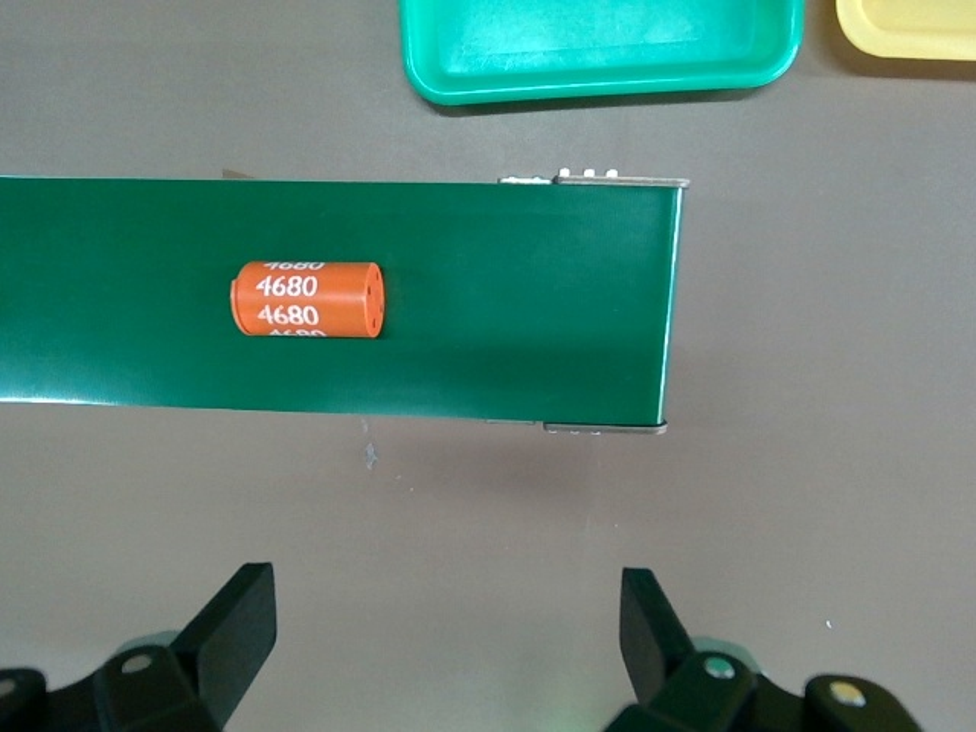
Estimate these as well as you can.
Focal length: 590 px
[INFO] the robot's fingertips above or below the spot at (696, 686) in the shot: above
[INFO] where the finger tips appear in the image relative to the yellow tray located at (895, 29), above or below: below
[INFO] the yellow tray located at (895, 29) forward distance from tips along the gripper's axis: 23 centimetres
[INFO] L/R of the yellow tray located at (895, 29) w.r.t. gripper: right
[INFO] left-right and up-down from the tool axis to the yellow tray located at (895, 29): right 27 centimetres, up 25 centimetres
